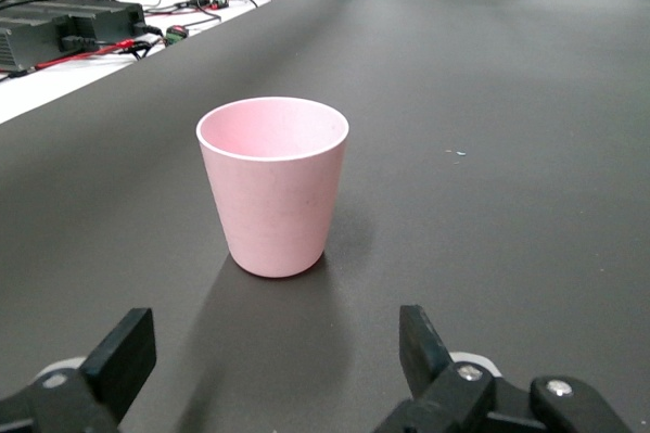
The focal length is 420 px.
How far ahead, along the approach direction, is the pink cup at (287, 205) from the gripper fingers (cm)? Around 4.0 centimetres forward.
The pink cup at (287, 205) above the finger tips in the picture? Yes.
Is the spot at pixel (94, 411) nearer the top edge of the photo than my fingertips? No.
